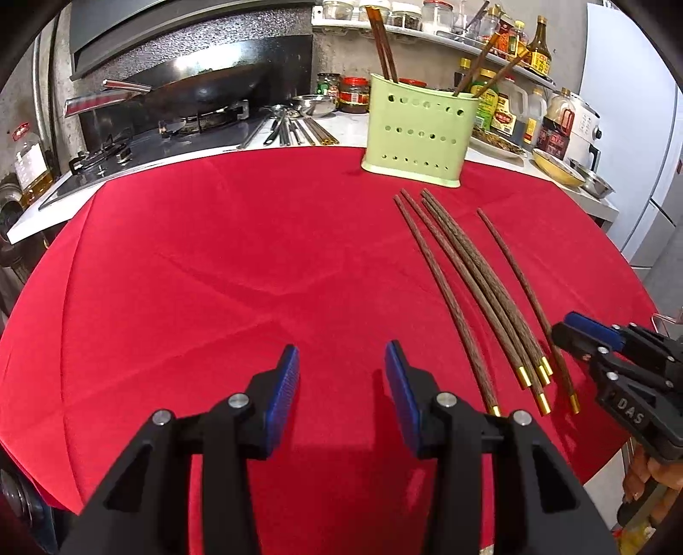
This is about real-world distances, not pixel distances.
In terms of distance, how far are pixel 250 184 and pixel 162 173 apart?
0.200 meters

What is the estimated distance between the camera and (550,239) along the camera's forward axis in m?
0.267

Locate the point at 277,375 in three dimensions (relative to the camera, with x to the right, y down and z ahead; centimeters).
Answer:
(-2.4, 3.3, 9.5)

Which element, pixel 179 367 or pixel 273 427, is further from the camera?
pixel 179 367

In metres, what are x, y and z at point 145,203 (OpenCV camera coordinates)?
(-0.267, -0.116, 0.273)

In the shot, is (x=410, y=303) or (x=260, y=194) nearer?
(x=410, y=303)

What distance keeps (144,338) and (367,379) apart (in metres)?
0.159

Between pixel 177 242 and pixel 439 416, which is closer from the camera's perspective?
pixel 439 416

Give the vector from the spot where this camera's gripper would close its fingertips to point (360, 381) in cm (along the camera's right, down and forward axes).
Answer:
(1.1, 1.9, 1.4)

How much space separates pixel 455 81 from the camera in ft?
1.932

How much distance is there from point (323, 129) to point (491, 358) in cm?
53.5

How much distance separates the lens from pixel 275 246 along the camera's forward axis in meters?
0.219

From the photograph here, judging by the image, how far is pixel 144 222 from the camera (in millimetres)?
243

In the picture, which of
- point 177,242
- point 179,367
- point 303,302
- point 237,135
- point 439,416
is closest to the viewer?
point 439,416

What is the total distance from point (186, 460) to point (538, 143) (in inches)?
40.89

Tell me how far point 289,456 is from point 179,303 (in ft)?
0.443

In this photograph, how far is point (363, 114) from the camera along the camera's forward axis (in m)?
0.648

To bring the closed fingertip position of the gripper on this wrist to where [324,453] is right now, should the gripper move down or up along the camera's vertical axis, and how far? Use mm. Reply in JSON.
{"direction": "down", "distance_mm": 51}

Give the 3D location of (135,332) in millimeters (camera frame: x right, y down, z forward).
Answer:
(-154, 34, 151)

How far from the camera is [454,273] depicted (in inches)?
8.21

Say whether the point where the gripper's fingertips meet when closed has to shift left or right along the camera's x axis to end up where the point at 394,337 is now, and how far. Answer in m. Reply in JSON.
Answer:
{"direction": "right", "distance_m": 0.035}

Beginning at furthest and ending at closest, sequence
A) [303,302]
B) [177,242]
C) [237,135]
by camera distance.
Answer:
1. [237,135]
2. [177,242]
3. [303,302]

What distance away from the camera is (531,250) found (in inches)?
9.55

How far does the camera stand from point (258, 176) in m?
0.311

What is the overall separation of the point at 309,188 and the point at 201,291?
6.92 inches

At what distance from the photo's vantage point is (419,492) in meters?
0.101

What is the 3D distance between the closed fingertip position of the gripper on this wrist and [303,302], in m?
0.061
